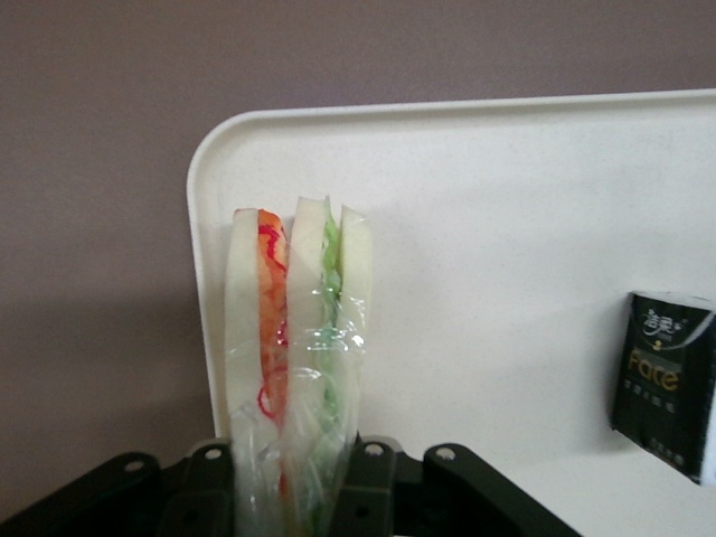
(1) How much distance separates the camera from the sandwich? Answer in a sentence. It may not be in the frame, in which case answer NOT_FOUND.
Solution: It's about 5.3 inches away.
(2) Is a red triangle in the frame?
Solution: No
